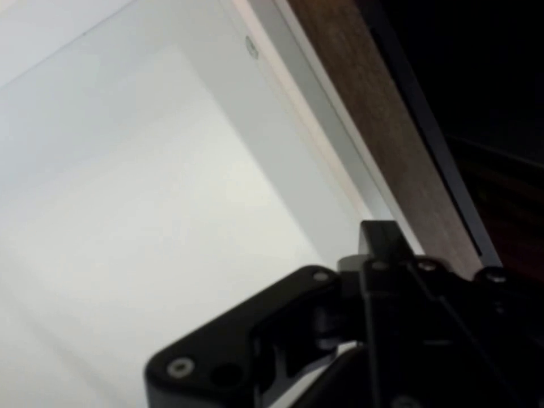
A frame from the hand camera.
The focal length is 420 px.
Between pixel (417, 276) and pixel (187, 348), the one more in the foreground is pixel (187, 348).
Pixel (426, 261) lies at roughly 13 cm from the camera.
The scene depth at pixel (286, 269) is 32 cm.
Pixel (458, 319) and pixel (239, 296) differ in depth, and the closer of them is pixel (458, 319).
Along the camera's viewing axis, pixel (327, 276) is 12 cm out.
The real-world distance between pixel (327, 276) and pixel (426, 261) is approximately 3 cm.
